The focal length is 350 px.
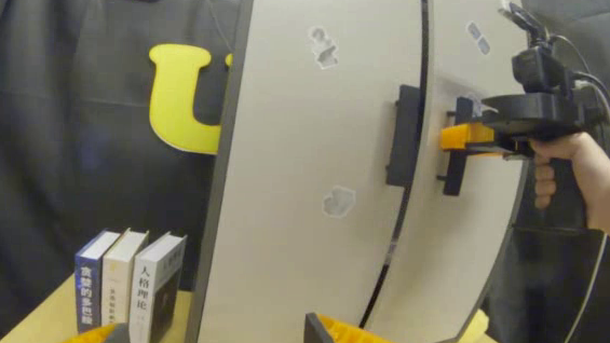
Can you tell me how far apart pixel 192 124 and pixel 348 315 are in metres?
0.662

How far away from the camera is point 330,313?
52.2 cm

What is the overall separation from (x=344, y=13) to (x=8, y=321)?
1.340 meters

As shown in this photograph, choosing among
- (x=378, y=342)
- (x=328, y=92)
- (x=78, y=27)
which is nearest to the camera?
(x=378, y=342)

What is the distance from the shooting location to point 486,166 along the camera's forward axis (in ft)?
1.753

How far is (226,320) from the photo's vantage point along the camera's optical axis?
18.92 inches

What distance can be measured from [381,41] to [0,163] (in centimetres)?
99.8

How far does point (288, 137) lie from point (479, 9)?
455mm

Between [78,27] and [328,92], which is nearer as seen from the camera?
[328,92]

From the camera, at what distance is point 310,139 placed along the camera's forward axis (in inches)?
18.31

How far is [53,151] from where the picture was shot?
76.0 centimetres

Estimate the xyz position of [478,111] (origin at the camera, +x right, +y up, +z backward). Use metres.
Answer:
(0.296, 0.104, -0.517)

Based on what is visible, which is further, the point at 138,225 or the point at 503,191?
the point at 138,225

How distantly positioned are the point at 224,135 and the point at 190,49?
22.65 inches

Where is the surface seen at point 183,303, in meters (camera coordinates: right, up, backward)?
(-0.287, -0.386, -0.774)

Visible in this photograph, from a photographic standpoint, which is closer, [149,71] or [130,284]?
[130,284]

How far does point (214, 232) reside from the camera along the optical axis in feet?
1.487

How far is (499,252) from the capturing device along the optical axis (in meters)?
0.574

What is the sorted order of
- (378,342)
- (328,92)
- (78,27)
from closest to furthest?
(378,342) → (328,92) → (78,27)

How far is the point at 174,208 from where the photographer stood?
2.934ft

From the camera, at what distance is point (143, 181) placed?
86.1 cm

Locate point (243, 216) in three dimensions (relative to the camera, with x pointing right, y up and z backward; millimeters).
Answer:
(-82, -70, -459)

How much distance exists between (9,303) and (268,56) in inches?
44.61
